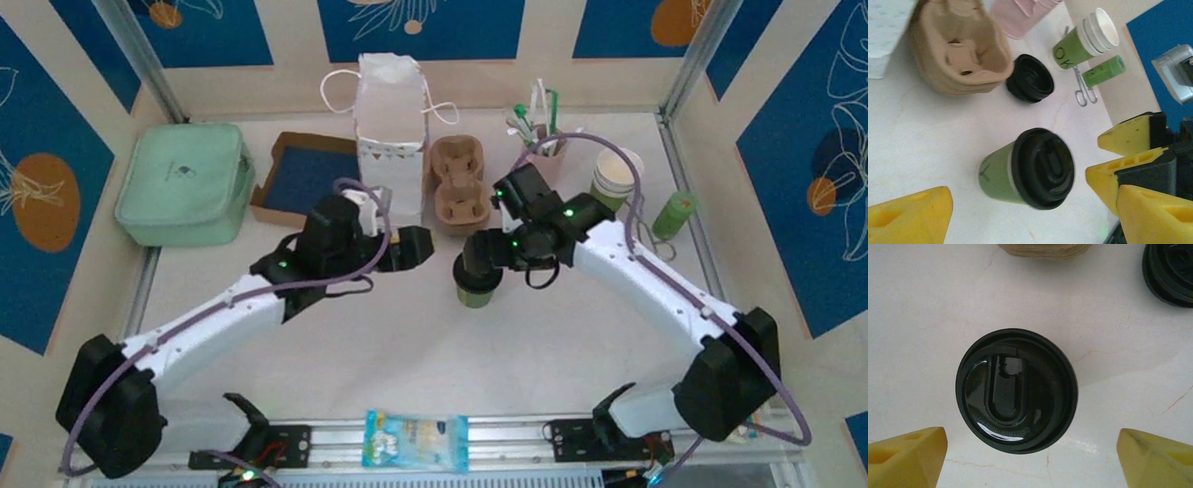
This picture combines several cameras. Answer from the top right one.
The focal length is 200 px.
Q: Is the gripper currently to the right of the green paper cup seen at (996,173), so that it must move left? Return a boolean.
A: true
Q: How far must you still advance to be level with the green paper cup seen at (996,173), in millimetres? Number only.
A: 109
